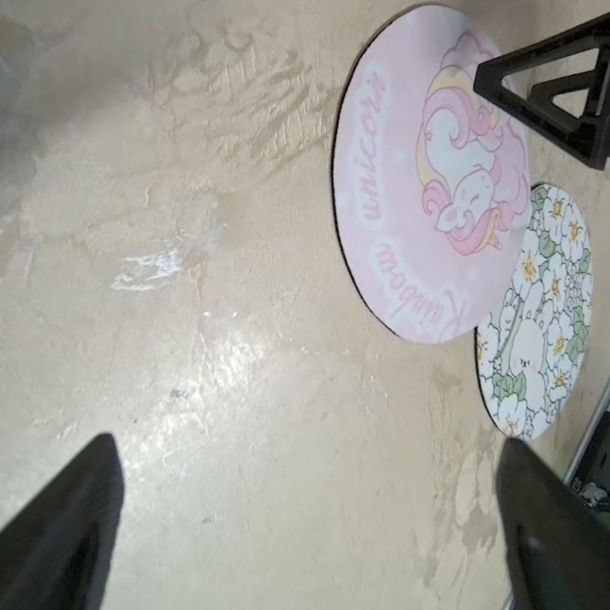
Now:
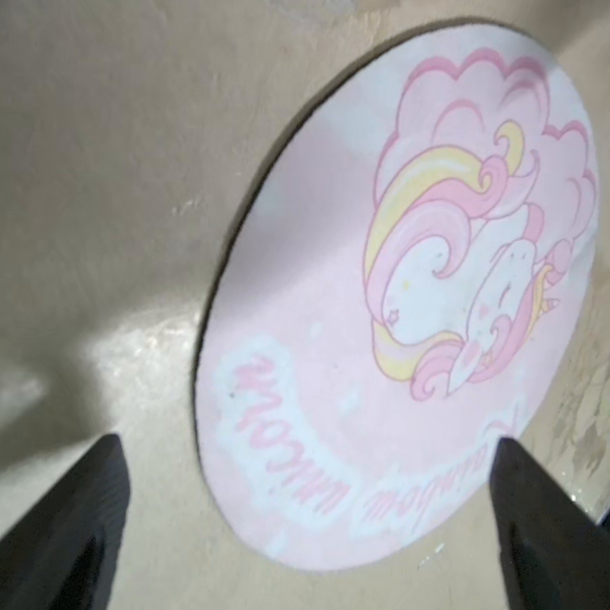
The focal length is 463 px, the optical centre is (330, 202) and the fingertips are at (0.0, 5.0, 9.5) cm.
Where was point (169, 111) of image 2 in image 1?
[49, 374]
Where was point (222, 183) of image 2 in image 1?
[94, 409]
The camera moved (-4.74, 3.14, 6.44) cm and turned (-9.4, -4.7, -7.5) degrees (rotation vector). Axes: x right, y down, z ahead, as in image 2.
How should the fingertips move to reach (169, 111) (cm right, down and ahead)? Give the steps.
Match in image 1: (49, 374)
Lens distortion: small, but non-square pixels can throw off triangulation
Depth by eye ≈ 9.2 cm
Right of the camera = (x - centre x) × depth / focal length = (169 - 330) × 9.2 / 463 = -3.2 cm
Down from the camera = (y - centre y) × depth / focal length = (111 - 202) × 9.2 / 463 = -1.8 cm
From the fingertips = (right, down, depth) - fingertips = (-3.2, -1.8, 9.2) - (0.0, 5.0, 9.5) = (-3.2, -6.8, -0.3) cm
Is that point where the fingertips would close? no
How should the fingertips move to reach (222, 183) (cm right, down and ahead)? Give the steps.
Match in image 1: (94, 409)
Lens distortion: small, but non-square pixels can throw off triangulation
Depth by eye ≈ 10.2 cm
Right of the camera = (x - centre x) × depth / focal length = (222 - 330) × 10.2 / 463 = -2.4 cm
Down from the camera = (y - centre y) × depth / focal length = (183 - 202) × 10.2 / 463 = -0.4 cm
From the fingertips = (right, down, depth) - fingertips = (-2.4, -0.4, 10.2) - (0.0, 5.0, 9.5) = (-2.4, -5.4, 0.7) cm
Is that point where the fingertips would close? no
